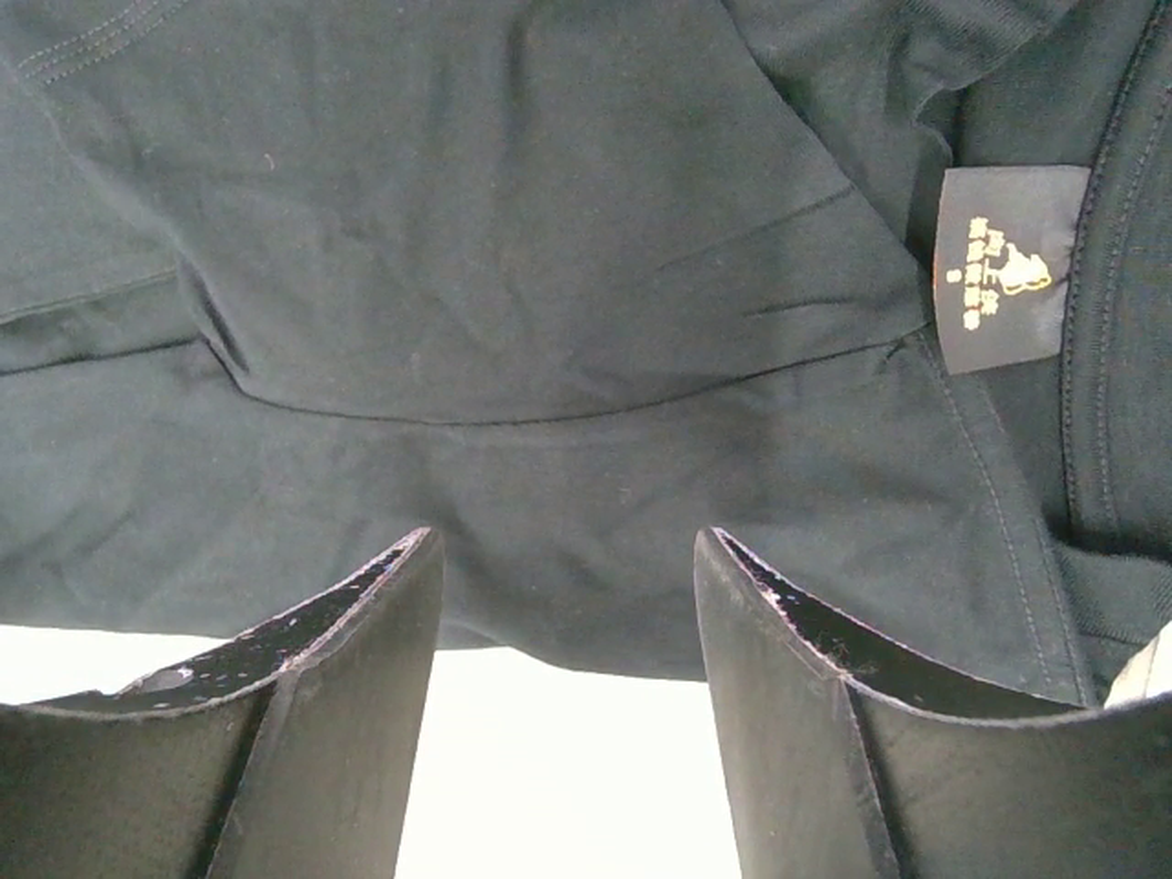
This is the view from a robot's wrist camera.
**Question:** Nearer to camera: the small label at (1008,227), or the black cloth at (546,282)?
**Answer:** The small label.

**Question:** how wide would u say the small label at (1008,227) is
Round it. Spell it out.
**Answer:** Three centimetres.

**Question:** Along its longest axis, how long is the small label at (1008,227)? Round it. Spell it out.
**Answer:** Five centimetres.

